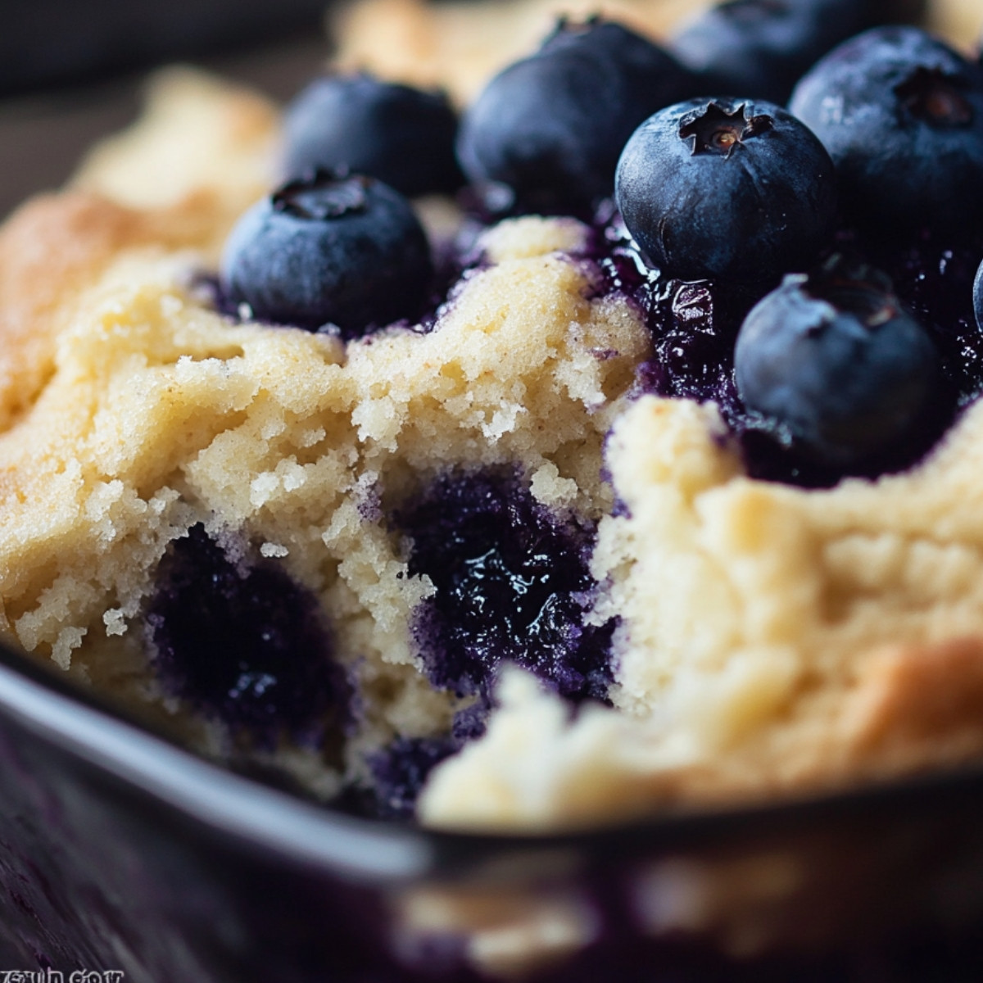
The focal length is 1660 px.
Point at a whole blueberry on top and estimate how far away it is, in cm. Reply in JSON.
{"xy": [567, 115], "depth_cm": 11.0}
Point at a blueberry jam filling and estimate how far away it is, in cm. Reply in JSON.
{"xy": [503, 591], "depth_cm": 10.3}
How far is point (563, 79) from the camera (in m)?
0.110
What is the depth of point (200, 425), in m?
0.102
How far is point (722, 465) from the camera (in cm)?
9.1
